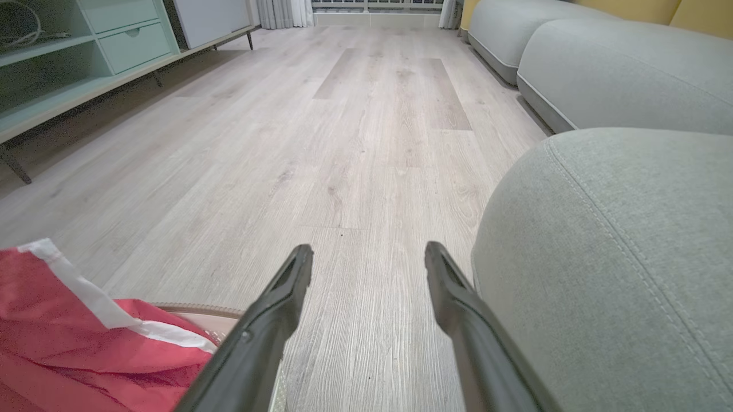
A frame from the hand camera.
| the grey seat at (601, 258) distance from lens (cm) | 23 |
| the spot at (383, 94) distance from lens (cm) | 151 |
| the spot at (479, 139) distance from lens (cm) | 110 |
